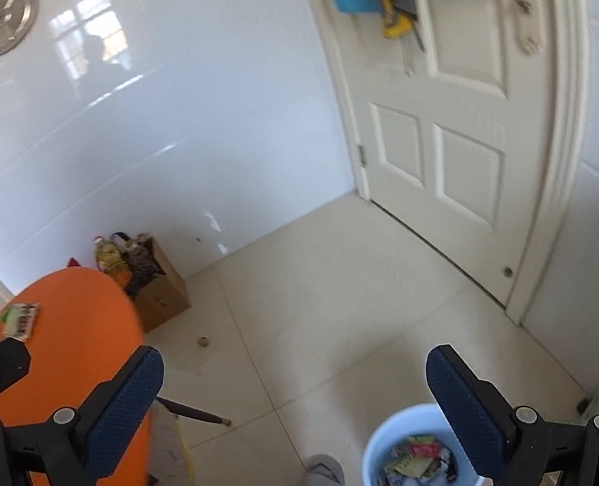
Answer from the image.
The z-distance from the camera to pixel <491, 93> is 60.6 centimetres.
For pixel <143, 185> versus pixel <295, 216>, closer to the camera is pixel <143, 185>.
The range offset of pixel <333, 216> beyond pixel <224, 19> is 56.6 centimetres.
Looking at pixel <438, 215> and pixel <346, 104>, what sits nearer the lens is pixel <438, 215>.
A string stretched from pixel <224, 19> to pixel <438, 215> would measure 108.0 centimetres.
Going straight from pixel <491, 93> to pixel <346, 104> covers 74.8 centimetres.
